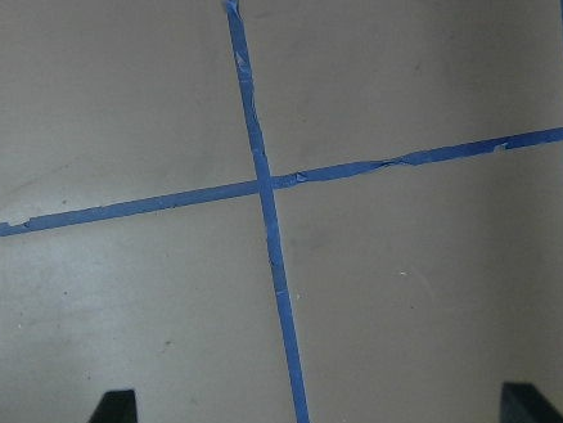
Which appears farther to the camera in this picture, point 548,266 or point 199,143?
point 548,266

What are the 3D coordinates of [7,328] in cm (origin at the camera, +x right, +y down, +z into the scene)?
(-20.7, 8.8, 45.1)

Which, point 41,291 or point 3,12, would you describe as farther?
point 41,291

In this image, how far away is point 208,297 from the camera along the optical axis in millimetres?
455

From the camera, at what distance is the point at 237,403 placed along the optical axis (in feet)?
1.563

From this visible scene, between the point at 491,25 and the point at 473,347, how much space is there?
24.8 centimetres

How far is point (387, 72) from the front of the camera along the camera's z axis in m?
0.426

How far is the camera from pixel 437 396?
0.486 metres

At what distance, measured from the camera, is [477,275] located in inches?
18.32

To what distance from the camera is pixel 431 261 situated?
1.510ft

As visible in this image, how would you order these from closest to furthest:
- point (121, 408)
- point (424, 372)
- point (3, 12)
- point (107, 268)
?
point (121, 408), point (3, 12), point (107, 268), point (424, 372)

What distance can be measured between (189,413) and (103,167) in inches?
8.04

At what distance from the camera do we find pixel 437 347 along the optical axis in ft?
1.564

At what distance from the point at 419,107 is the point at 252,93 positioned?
123 millimetres

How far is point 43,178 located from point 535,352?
40.4cm

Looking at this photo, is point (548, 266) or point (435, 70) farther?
point (548, 266)

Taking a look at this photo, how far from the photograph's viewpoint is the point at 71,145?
42.4cm

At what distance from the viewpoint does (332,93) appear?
0.427m

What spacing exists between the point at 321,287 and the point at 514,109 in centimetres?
19.5

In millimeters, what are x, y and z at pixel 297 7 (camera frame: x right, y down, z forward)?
(11, -144, 412)

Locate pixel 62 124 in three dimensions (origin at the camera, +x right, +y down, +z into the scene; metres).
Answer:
(-0.156, -0.062, 0.420)

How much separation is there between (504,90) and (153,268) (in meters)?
0.291

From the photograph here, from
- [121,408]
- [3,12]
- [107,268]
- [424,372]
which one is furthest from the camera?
[424,372]
